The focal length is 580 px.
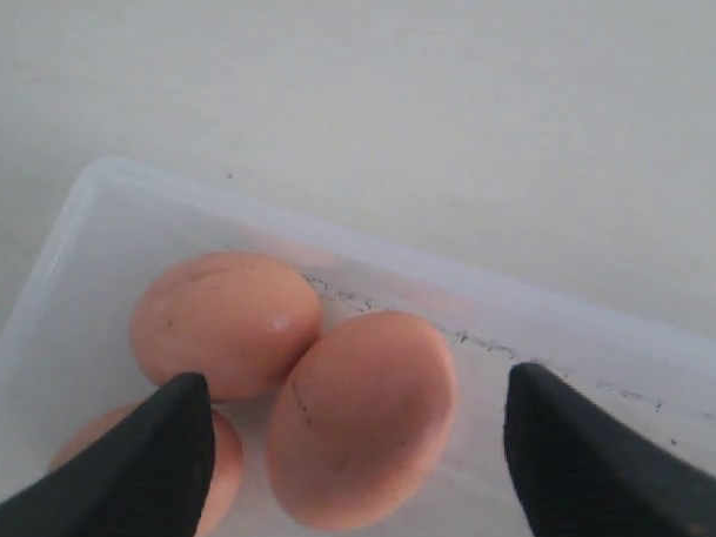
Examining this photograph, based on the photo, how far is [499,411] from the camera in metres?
0.10

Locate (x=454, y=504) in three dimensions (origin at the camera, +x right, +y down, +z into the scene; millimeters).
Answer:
(27, 66, 166)

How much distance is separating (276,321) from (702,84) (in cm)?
14.9

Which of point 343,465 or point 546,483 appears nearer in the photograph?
point 546,483

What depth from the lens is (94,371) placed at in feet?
0.68

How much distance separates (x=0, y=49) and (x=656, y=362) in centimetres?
29.9

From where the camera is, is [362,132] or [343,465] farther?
[362,132]

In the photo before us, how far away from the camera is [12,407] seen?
0.696ft

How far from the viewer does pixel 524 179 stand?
187mm

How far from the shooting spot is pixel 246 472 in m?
0.10

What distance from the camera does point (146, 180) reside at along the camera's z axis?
22.5 cm

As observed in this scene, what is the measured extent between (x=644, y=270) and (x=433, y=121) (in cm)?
8.3

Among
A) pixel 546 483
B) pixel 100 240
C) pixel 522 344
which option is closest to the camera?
pixel 546 483

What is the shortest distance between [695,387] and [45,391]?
209 millimetres

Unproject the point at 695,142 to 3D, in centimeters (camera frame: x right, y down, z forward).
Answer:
(10.2, -3.8, 17.7)

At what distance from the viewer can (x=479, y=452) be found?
100 mm

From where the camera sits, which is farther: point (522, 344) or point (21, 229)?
point (21, 229)

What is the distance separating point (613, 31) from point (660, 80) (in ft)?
0.08

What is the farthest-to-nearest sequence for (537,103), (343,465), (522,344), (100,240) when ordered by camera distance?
(100,240), (537,103), (522,344), (343,465)

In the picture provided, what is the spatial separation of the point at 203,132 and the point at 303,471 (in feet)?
0.47

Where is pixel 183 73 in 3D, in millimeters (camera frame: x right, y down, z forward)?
(-71, -80, 236)

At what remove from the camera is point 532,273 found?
17.8cm

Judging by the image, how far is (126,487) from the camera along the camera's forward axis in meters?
0.08
